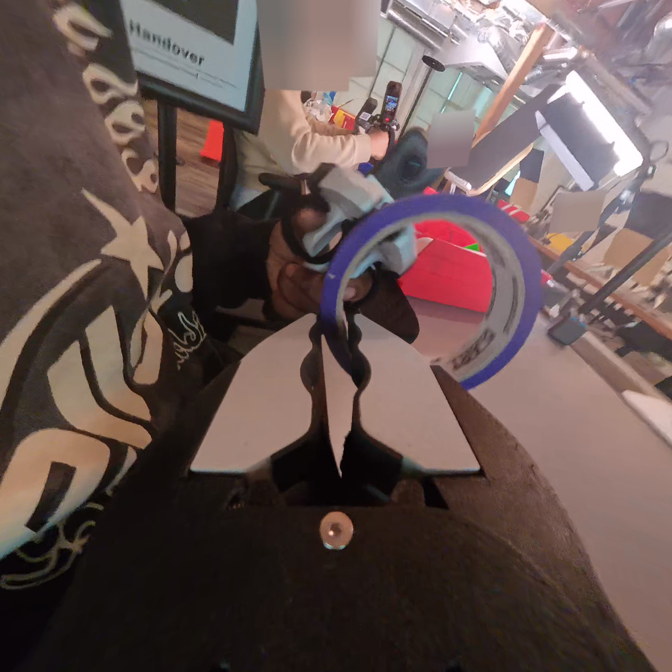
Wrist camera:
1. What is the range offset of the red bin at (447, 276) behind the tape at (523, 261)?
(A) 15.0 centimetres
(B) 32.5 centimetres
B
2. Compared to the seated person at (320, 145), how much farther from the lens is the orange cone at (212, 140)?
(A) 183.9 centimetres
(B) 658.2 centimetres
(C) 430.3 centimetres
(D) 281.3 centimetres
A
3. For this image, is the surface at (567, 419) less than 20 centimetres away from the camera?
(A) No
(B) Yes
A
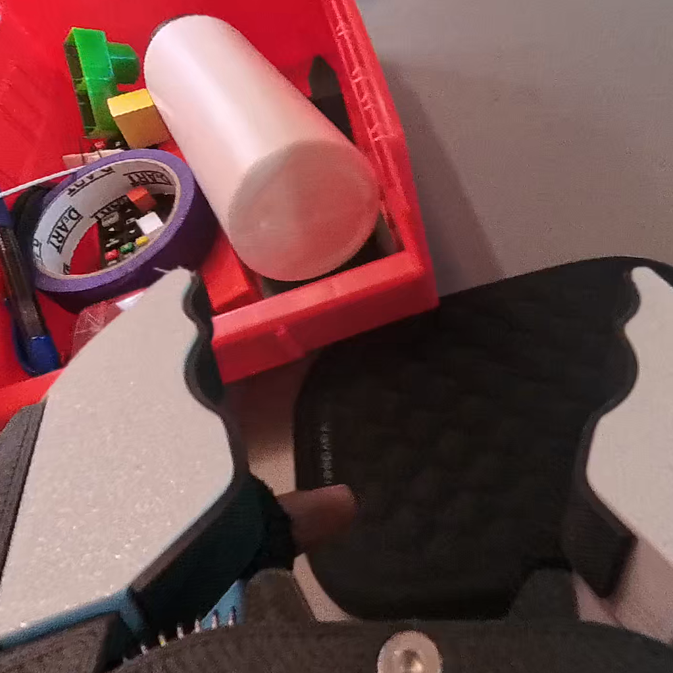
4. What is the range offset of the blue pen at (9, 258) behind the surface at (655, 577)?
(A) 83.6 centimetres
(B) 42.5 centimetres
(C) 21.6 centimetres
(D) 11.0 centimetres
C
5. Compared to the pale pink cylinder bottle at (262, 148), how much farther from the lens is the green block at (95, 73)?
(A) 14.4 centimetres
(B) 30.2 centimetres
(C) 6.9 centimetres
A
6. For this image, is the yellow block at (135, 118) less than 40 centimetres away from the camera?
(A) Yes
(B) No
A
